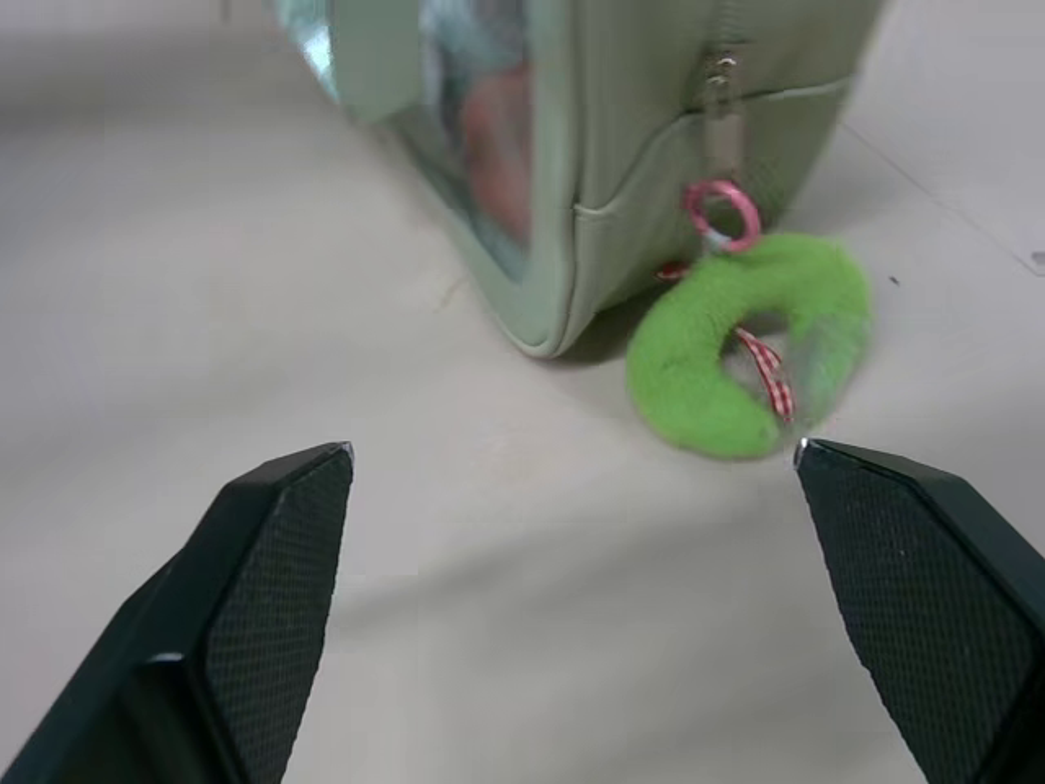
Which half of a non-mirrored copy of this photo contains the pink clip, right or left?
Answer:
right
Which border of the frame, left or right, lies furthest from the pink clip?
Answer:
left
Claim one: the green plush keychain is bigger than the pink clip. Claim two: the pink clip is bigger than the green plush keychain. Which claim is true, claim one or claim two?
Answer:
claim one
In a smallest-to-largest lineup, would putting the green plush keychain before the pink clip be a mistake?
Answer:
yes
